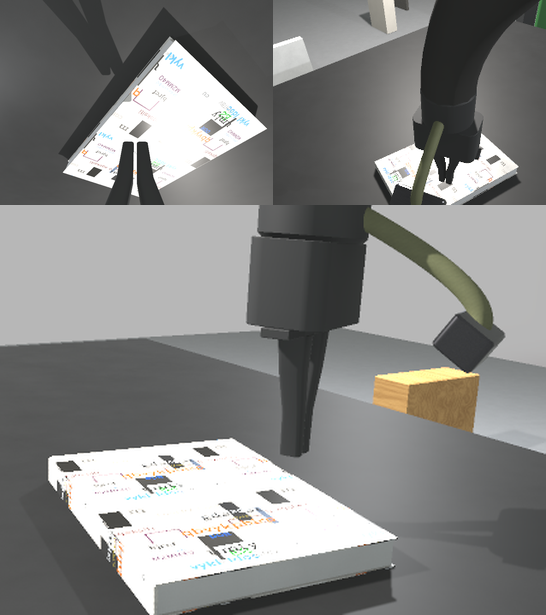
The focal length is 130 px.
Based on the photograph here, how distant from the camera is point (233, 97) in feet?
0.431

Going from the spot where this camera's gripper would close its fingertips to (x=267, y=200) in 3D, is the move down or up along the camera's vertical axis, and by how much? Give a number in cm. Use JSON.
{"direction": "down", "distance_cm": 19.4}

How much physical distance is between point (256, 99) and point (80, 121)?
0.704ft

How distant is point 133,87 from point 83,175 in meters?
0.166

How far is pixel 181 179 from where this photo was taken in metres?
0.258

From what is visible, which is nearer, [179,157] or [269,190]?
[179,157]

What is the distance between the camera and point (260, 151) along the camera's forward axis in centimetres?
21.4

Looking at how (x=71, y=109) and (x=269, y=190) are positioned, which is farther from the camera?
(x=269, y=190)

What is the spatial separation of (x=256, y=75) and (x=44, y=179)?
362 millimetres

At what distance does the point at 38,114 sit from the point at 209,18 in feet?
0.679

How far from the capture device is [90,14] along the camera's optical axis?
108 millimetres

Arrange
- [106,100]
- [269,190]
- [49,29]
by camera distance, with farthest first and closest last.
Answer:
[269,190]
[106,100]
[49,29]

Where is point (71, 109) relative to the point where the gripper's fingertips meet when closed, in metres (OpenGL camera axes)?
(-0.077, 0.031, -0.040)

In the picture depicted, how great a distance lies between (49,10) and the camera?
10.6 centimetres

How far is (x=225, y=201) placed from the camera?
1.058ft

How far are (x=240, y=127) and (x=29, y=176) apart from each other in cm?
34.5

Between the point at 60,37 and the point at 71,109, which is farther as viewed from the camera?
the point at 71,109

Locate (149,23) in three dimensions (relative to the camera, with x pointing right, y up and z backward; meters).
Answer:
(0.011, 0.066, -0.112)

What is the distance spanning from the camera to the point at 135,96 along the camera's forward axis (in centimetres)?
12.9

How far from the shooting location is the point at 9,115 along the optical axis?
0.536 feet

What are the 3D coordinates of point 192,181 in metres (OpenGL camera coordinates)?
(0.110, -0.155, -0.263)

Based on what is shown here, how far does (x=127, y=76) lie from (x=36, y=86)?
9.9 centimetres

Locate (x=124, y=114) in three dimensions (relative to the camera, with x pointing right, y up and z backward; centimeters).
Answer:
(-1.3, -1.3, -14.1)

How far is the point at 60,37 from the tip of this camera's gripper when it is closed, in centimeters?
11.7

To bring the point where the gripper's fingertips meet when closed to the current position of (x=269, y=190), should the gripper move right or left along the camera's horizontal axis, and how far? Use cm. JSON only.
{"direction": "right", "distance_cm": 29.4}

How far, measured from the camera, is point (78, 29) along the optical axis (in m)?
0.113

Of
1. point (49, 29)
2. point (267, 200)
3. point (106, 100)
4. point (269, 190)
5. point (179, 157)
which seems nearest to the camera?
point (49, 29)
